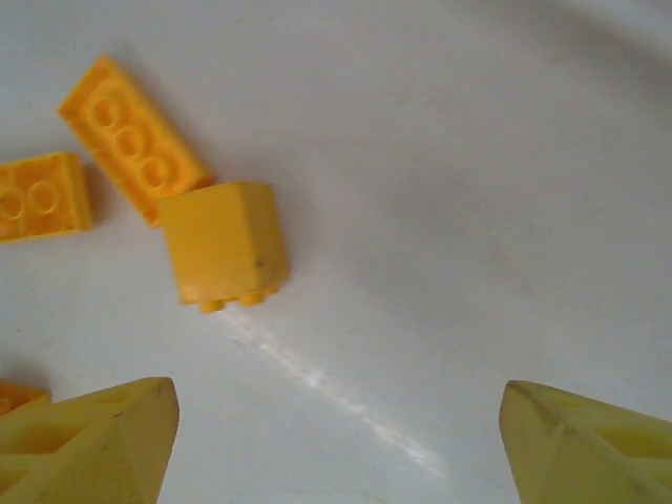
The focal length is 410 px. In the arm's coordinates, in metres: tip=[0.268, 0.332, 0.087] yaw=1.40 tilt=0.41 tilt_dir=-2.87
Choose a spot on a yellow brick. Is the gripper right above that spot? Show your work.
Yellow brick: pixel (131, 141)
Going straight down, the gripper lands at: (372, 320)
Error right in the picture ≈ -0.096 m
Error up in the picture ≈ 0.071 m
Picture right, in the arm's axes = (cos(yaw), sin(yaw)) = (cos(1.40), sin(1.40)) = (0.170, 0.985)
Picture up, in the arm's axes = (-sin(yaw), cos(yaw)) = (-0.985, 0.170)
Move = error right · picture right + error up · picture up = -0.096 · (0.170, 0.985) + 0.071 · (-0.985, 0.170) = (-0.086, -0.082) m
Goal = tip + move = (0.268, 0.332) + (-0.086, -0.082) = (0.182, 0.250) m
Length of the move = √((-0.086)² + (-0.082)²) = 0.119 m
Lined up (within 0.02 m)? 0.119 ≥ 0.02, so no
